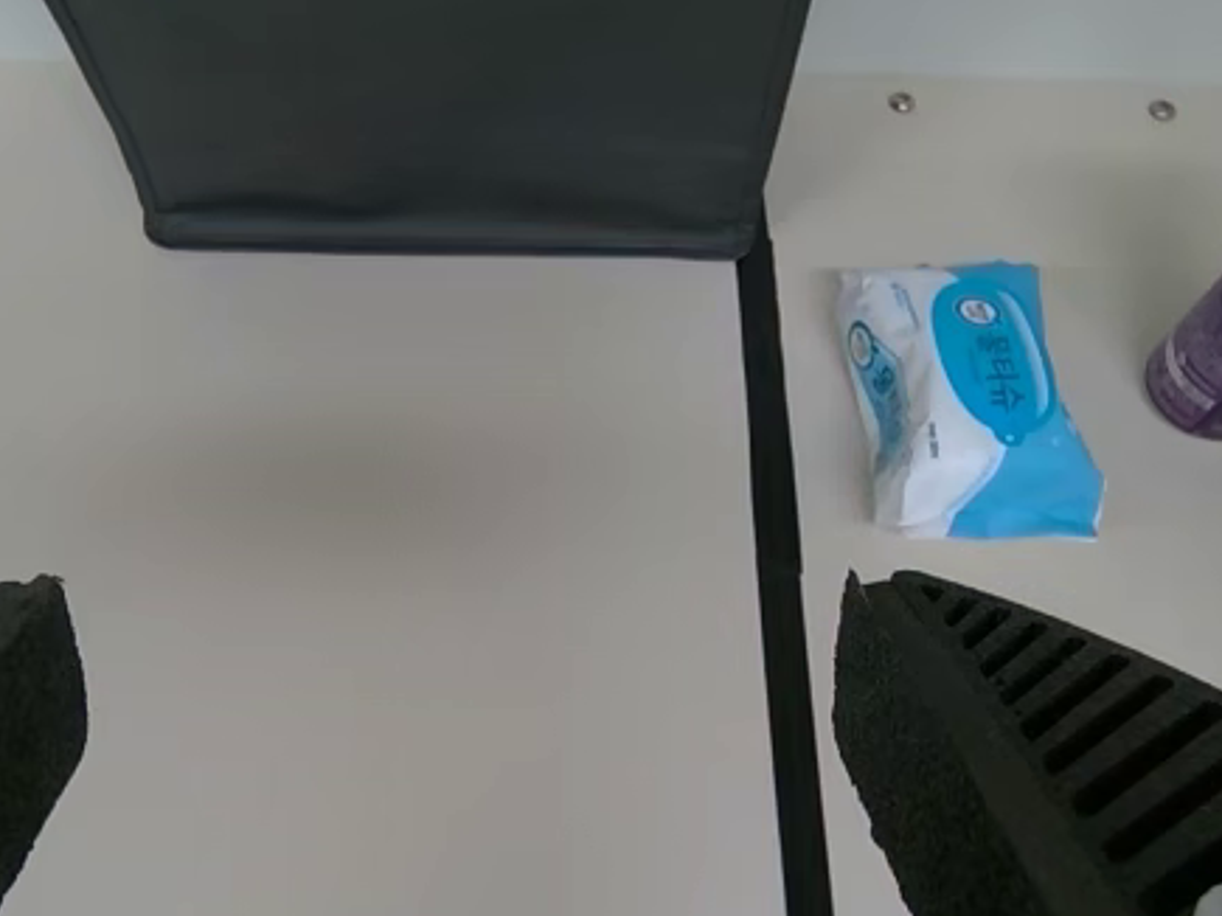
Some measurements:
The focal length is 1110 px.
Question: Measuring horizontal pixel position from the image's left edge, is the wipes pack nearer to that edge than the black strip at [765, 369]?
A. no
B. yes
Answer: A

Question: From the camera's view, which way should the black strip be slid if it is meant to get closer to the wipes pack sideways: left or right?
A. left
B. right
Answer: B

